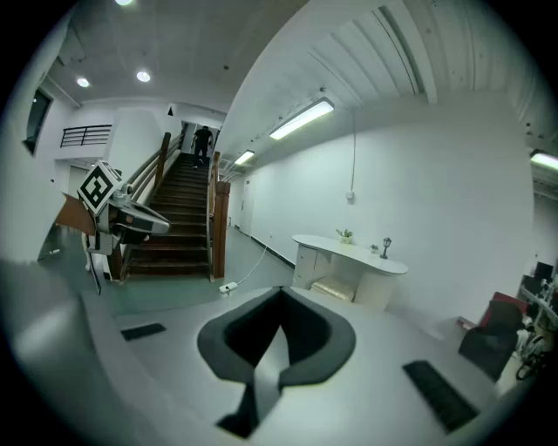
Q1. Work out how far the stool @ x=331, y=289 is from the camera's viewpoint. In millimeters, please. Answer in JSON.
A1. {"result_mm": 1092}

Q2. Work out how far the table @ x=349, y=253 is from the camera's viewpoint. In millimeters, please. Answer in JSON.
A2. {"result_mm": 1135}

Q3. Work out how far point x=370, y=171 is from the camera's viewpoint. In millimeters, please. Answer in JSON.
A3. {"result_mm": 1349}

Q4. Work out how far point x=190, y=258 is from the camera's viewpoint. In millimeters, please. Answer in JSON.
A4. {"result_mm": 1893}

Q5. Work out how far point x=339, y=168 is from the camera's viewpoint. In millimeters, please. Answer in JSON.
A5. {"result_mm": 1703}

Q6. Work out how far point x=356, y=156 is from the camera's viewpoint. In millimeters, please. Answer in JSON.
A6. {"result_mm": 1492}

